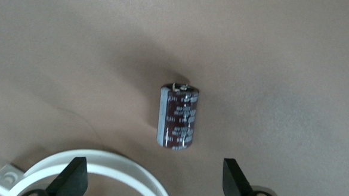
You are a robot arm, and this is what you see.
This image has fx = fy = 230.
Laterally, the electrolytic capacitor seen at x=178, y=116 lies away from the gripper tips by 17 millimetres right.
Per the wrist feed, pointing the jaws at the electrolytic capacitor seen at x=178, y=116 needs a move up.
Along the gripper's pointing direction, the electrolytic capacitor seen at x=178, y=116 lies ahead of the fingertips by 13 millimetres.
